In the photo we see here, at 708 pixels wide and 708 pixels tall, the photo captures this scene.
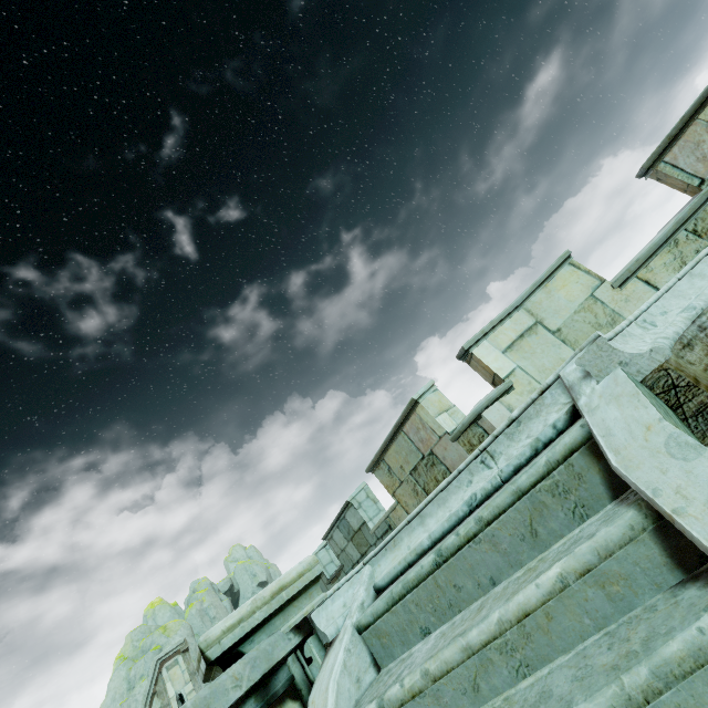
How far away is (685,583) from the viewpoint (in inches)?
49.2

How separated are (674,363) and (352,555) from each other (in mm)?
8494

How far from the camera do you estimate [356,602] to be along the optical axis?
2.57 meters

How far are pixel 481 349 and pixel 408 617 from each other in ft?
12.8

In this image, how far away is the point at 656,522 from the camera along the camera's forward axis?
132 centimetres

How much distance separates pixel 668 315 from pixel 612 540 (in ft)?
5.22

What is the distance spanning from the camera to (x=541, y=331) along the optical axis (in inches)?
207

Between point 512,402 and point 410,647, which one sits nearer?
point 410,647

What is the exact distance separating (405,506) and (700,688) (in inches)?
228

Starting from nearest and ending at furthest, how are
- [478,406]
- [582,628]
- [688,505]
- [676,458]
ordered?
1. [688,505]
2. [676,458]
3. [582,628]
4. [478,406]

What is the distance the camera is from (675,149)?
4684 millimetres

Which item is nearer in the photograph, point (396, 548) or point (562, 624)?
point (562, 624)

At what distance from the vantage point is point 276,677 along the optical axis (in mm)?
2264

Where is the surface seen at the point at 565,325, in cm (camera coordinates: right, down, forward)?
(309, -41, 516)

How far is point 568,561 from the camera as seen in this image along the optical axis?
146 centimetres

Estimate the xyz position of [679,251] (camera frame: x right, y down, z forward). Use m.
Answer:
(4.34, -1.36, 4.71)

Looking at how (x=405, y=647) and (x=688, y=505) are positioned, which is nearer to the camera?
(x=688, y=505)

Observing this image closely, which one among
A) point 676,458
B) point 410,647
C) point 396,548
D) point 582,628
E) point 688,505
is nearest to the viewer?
point 688,505

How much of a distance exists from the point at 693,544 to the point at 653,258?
5007mm

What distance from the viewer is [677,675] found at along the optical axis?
1.08 meters

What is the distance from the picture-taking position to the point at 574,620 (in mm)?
1435

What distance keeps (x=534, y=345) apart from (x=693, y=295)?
2926mm

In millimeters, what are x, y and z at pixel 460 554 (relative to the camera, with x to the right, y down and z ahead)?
(603, 1133, 1998)
